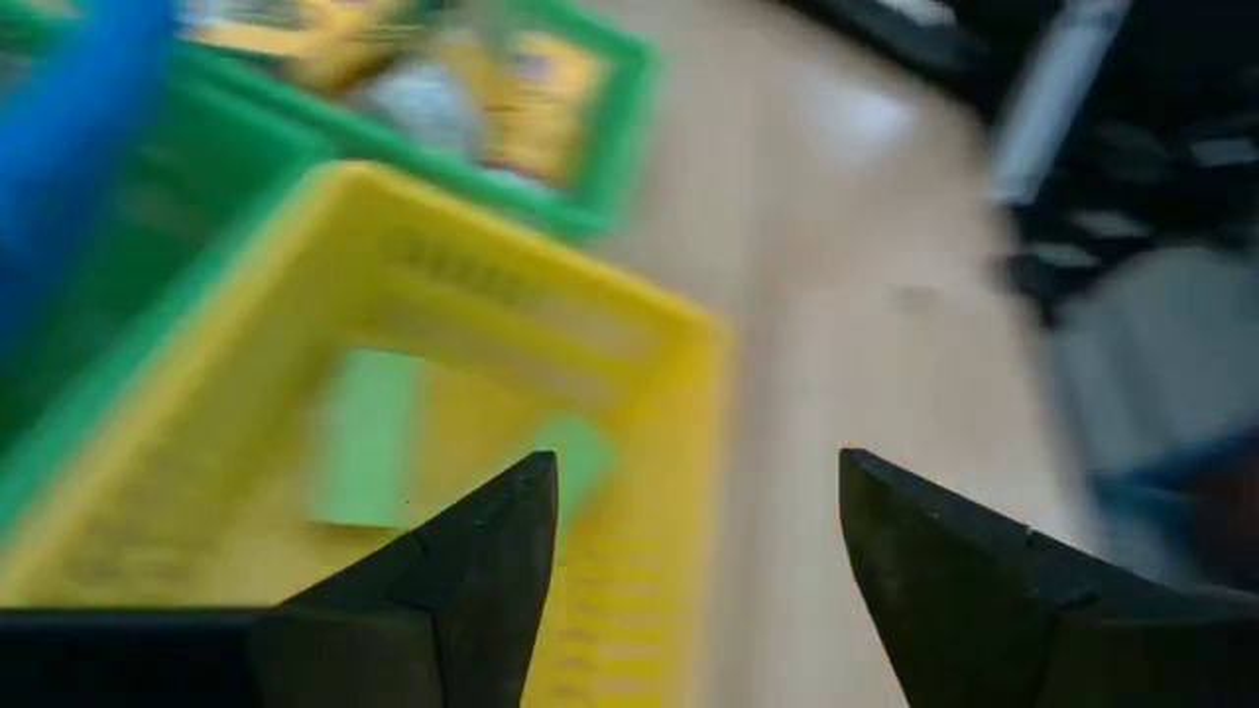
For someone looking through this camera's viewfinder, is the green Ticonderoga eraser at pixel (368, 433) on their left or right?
Left.
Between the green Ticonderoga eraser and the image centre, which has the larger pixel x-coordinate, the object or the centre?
The centre.
